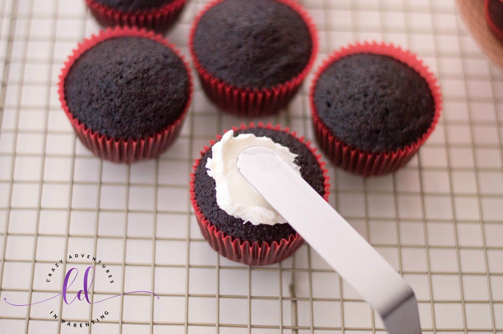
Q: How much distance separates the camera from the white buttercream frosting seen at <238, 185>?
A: Approximately 36 cm.
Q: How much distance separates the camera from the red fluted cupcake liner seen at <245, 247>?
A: Approximately 36 cm.
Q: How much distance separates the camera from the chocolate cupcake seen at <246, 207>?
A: Approximately 35 cm.
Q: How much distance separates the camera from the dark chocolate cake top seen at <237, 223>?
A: Approximately 36 cm.
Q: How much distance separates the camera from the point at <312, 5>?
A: Approximately 45 cm.
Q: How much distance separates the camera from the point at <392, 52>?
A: Approximately 41 cm.
